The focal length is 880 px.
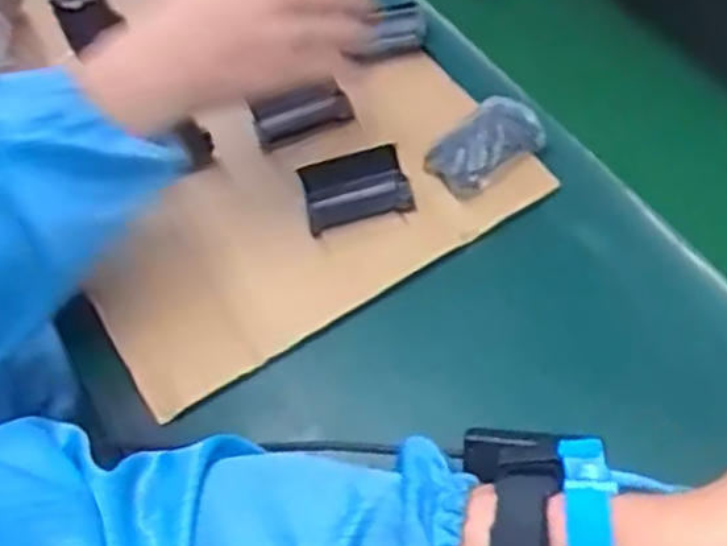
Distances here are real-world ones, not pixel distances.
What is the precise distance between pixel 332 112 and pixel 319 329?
0.173m

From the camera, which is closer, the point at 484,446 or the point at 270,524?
the point at 270,524

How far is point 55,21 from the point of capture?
2.512ft

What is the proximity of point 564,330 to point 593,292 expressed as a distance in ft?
0.105

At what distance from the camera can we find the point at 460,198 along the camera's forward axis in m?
0.579

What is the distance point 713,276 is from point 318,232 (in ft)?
0.827

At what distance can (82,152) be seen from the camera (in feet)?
1.594

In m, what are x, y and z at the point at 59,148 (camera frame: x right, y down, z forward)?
(-0.162, -0.067, 0.485)

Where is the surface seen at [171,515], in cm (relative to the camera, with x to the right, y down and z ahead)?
(-8.6, 10.9, 40.6)

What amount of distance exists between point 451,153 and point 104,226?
8.72 inches

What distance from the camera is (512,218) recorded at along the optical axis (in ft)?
1.886

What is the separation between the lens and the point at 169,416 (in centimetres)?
52.9

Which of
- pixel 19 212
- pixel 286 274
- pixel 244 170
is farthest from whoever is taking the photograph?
pixel 244 170

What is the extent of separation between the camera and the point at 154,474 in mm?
431

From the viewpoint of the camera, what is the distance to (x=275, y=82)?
52.8cm

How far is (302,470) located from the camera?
43.3 centimetres

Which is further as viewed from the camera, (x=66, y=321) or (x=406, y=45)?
(x=406, y=45)

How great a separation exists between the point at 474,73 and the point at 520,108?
0.073 metres

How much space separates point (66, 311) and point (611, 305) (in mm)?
330

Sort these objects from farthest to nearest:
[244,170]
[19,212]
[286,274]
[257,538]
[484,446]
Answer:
[244,170] → [286,274] → [19,212] → [484,446] → [257,538]

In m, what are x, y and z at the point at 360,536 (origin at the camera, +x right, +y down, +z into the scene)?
(-0.001, 0.115, 0.387)

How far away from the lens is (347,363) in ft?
1.787

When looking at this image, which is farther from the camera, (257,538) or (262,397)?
(262,397)
